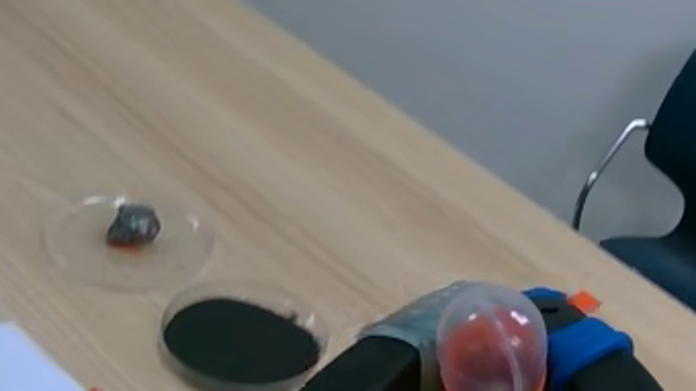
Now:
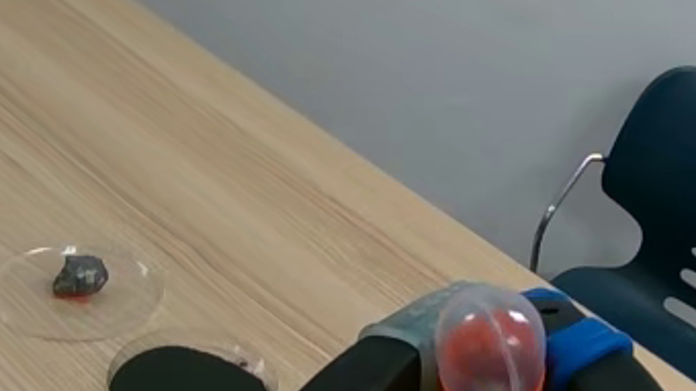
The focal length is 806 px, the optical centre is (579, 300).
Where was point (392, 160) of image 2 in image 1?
[433, 126]
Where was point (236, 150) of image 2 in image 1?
[284, 107]
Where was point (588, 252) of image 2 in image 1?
[630, 221]
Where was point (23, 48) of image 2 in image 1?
[75, 3]
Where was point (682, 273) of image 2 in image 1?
out of view
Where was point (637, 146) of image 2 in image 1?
[682, 113]
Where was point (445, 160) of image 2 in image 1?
[487, 126]
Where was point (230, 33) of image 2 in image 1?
out of view
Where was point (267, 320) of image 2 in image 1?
[316, 274]
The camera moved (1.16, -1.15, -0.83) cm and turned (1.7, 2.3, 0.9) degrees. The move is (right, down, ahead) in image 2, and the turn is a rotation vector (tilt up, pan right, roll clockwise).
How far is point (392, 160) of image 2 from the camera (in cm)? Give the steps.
Same point in image 1: (433, 126)
Lens distortion: small
Corrected for the turn = (433, 126) rotated by (-1.7, -2.3, -0.9) degrees = (398, 152)
Shift in y = 152 - 160 = -8 px, too small to triangulate
Depth ≈ 126.7 cm
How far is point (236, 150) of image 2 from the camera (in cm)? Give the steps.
Same point in image 1: (284, 107)
Lens distortion: small
Corrected for the turn = (284, 107) rotated by (-1.7, -2.3, -0.9) degrees = (246, 134)
Shift in y = 134 - 150 = -16 px
Pixels from centre = 134 - 300 = -166 px
Depth = (focal length * move down - pixels from centre * move ahead) / shift = (806 * (-1.15) - (-166) * (-0.83)) / (-16) = (-926.9 - 137.78) / (-16) = -1064.68 / (-16) = 66.5 cm
